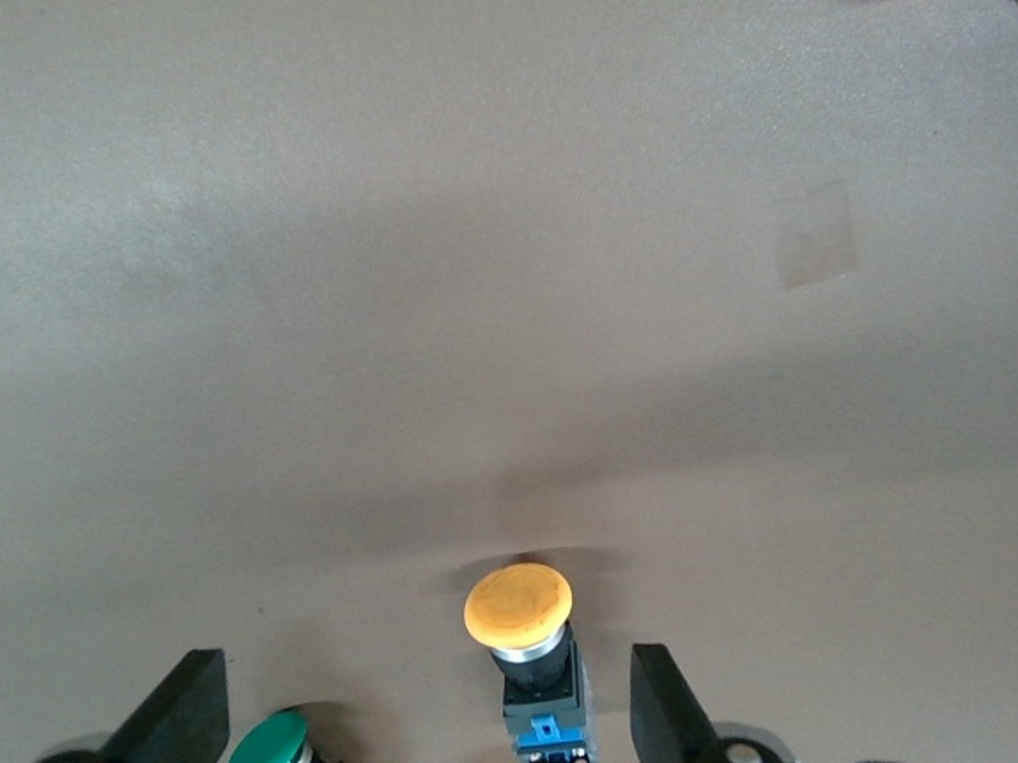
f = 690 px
<question>Taking image rows numbered from the bottom, is the row of the green cap located at (261, 762) minus the row of the yellow cap located at (516, 608) negative or positive?
a: negative b: positive</question>
<answer>a</answer>
<question>In a mirror-image copy of this picture, where would the green cap located at (261, 762) be relative to the yellow cap located at (516, 608): right or left?
a: left b: right</question>
<answer>b</answer>
<question>If this photo were rotated 180 degrees, would the green cap located at (261, 762) end up right of centre?
a: yes b: no</question>
<answer>a</answer>
<question>If you swept your eyes up from the bottom edge of the picture, which of the yellow cap located at (516, 608) or the green cap located at (261, 762) would you come to first?
a: the green cap b: the yellow cap</question>
<answer>a</answer>
